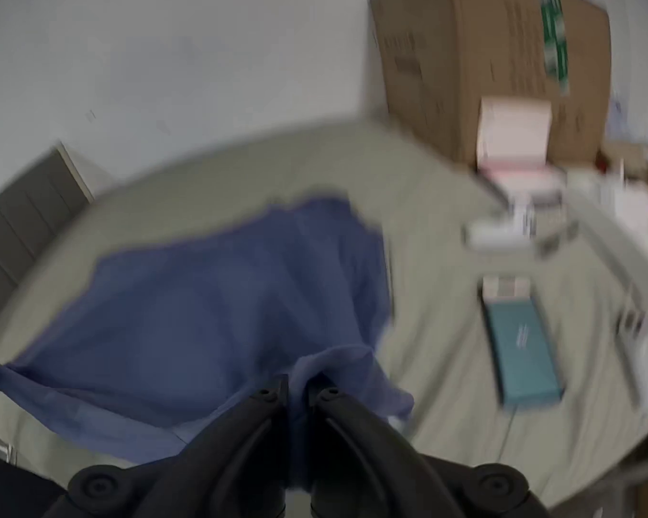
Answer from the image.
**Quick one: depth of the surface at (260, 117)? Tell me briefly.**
Around 96.9 cm.

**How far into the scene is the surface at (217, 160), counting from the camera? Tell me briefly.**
I'd say 86.6 cm.

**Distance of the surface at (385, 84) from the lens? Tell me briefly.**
About 90.7 cm from the camera.

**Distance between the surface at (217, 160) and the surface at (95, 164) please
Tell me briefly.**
Best guess: 75.1 cm.

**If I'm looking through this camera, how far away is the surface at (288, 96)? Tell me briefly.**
92.6 cm from the camera.

